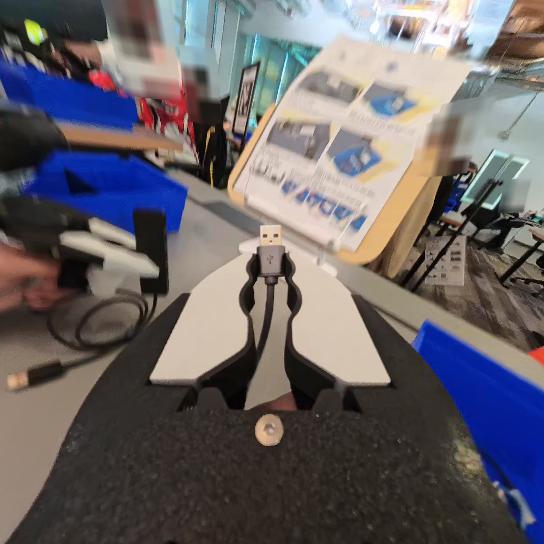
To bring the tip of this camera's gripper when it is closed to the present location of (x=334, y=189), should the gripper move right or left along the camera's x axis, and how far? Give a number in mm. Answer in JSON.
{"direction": "right", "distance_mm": 114}

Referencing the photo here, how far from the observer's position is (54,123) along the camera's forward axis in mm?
216

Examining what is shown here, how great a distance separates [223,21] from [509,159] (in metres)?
6.40

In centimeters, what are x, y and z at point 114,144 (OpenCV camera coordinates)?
(-49.9, -40.4, 72.2)

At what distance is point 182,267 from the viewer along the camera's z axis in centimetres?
43.7

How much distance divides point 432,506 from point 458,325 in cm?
66.8

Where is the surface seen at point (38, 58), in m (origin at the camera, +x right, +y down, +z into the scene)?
(-0.937, -0.858, 0.916)

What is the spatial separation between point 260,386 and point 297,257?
23.0cm

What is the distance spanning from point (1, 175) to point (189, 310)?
0.25 m

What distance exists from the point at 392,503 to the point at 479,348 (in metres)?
0.64

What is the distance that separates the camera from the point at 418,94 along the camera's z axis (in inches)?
16.04

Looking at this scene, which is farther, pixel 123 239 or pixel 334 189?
pixel 334 189

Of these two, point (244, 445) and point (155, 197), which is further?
point (155, 197)

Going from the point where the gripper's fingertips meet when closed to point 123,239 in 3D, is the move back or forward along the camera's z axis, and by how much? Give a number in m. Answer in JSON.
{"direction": "forward", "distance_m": 0.132}

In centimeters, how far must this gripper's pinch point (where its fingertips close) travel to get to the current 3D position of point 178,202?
43.2

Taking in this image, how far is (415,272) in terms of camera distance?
2621 millimetres

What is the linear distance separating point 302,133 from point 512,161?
5.630 ft

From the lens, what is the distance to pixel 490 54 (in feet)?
12.24

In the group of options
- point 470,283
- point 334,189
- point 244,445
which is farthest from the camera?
point 470,283

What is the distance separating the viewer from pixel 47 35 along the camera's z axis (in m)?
1.10

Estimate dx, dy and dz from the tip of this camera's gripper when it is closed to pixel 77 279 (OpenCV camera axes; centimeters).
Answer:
(-19.7, 1.7, 8.9)

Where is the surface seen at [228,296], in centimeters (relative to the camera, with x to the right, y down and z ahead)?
(-1.8, 1.0, 9.3)

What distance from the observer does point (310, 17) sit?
429.3cm

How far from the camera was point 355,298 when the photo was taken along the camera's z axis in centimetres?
9.3

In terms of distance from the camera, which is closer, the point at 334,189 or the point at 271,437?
the point at 271,437

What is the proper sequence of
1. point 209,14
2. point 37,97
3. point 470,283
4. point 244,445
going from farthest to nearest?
point 209,14
point 470,283
point 37,97
point 244,445

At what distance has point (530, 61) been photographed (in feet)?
11.15
